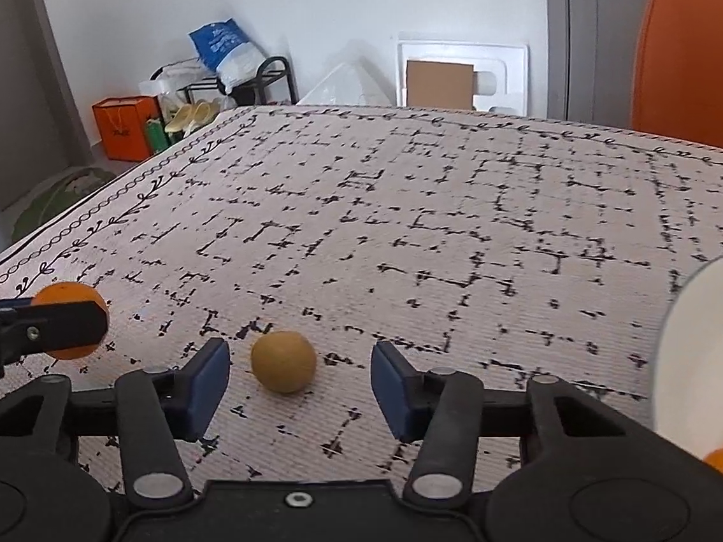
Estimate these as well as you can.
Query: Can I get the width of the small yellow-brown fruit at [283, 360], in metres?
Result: 0.027 m
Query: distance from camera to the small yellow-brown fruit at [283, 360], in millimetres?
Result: The small yellow-brown fruit at [283, 360] sits about 182 mm away.
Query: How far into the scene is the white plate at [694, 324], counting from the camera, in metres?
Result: Somewhere near 0.133 m.
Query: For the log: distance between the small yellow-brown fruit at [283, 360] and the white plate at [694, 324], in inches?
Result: About 6.5 in apart.
